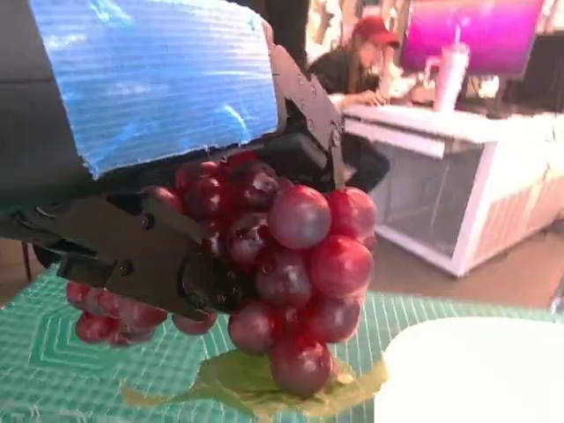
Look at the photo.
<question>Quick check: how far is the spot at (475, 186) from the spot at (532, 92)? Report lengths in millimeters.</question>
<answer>Close to 766 mm.</answer>
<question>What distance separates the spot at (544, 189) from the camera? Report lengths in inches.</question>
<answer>Roughly 81.9 in.</answer>
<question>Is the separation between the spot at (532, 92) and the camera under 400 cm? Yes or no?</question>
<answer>Yes.</answer>
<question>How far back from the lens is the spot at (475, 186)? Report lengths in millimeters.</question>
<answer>Around 1671 mm.</answer>
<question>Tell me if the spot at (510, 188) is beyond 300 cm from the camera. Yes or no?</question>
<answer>No.</answer>
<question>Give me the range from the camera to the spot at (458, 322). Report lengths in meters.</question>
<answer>Looks like 0.251 m.</answer>
